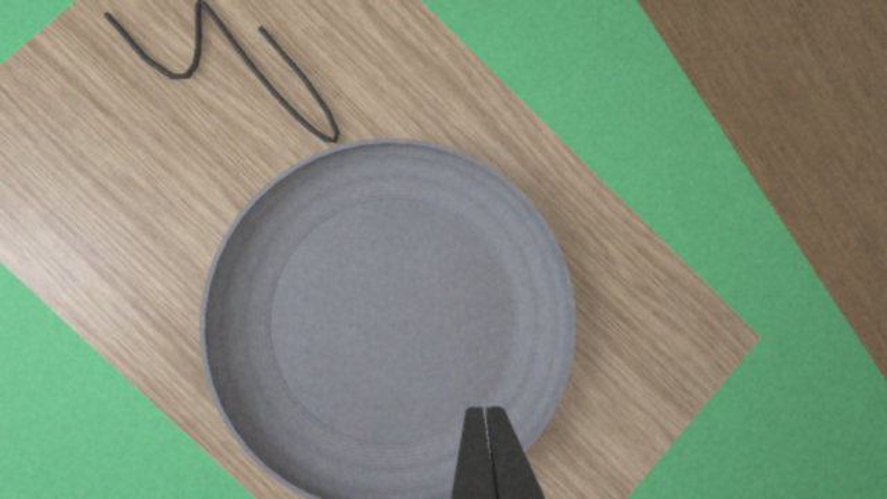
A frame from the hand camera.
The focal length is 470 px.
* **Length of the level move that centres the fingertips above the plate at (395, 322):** 3.1 centimeters
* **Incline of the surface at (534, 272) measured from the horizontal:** 21°
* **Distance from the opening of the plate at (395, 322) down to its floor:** 2.0 centimeters
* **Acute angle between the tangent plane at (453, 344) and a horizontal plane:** 0°
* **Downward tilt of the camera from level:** 83°
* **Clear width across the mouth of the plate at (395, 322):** 23.0 centimeters
